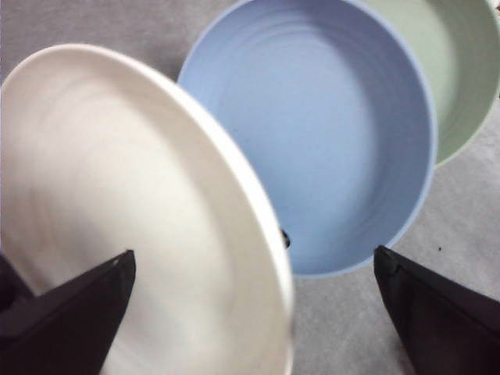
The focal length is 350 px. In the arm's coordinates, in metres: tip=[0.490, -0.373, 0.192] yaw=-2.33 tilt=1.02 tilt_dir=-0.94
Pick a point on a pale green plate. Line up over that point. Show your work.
Pale green plate: pixel (461, 71)
Where the gripper would land: (231, 297)
Gap right in the image: about 0.196 m
Gap up in the image: about 0.213 m
Image right, in the arm's axes = (cos(yaw), sin(yaw)) = (cos(-2.33), sin(-2.33)) = (-0.688, -0.725)
Image up, in the arm's axes = (-sin(yaw), cos(yaw)) = (0.725, -0.688)
Move = gap right * image right + gap up * image up = 0.196 * (-0.688, -0.725) + 0.213 * (0.725, -0.688) = (0.020, -0.289) m
Target = tip + move = (0.490, -0.373) + (0.020, -0.289) = (0.510, -0.662) m
Length of the move = sqrt(0.020^2 + (-0.289)^2) = 0.290 m
Lined up before the move (within 0.02 m)? 0.290 >= 0.02, so no
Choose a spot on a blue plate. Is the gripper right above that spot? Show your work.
Blue plate: pixel (328, 148)
Where the gripper would land: (231, 297)
Gap right in the image: about 0.070 m
Gap up in the image: about 0.121 m
Image right, in the arm's axes = (cos(yaw), sin(yaw)) = (cos(-2.33), sin(-2.33)) = (-0.688, -0.725)
Image up, in the arm's axes = (-sin(yaw), cos(yaw)) = (0.725, -0.688)
Move = gap right * image right + gap up * image up = 0.070 * (-0.688, -0.725) + 0.121 * (0.725, -0.688) = (0.040, -0.134) m
Target = tip + move = (0.490, -0.373) + (0.040, -0.134) = (0.530, -0.507) m
Length of the move = sqrt(0.040^2 + (-0.134)^2) = 0.140 m
Lined up (within 0.02 m)? 0.140 >= 0.02, so no
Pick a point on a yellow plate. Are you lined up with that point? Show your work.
Yellow plate: pixel (132, 219)
Where the gripper would land: (231, 297)
Gap right in the image: about -0.052 m
Gap up in the image: about 0.042 m
Image right, in the arm's axes = (cos(yaw), sin(yaw)) = (cos(-2.33), sin(-2.33)) = (-0.688, -0.725)
Image up, in the arm's axes = (-sin(yaw), cos(yaw)) = (0.725, -0.688)
Move = gap right * image right + gap up * image up = -0.052 * (-0.688, -0.725) + 0.042 * (0.725, -0.688) = (0.066, 0.009) m
Target = tip + move = (0.490, -0.373) + (0.066, 0.009) = (0.556, -0.364) m
Length of the move = sqrt(0.066^2 + 0.009^2) = 0.067 m
Lined up (within 0.02 m)? 0.067 >= 0.02, so no
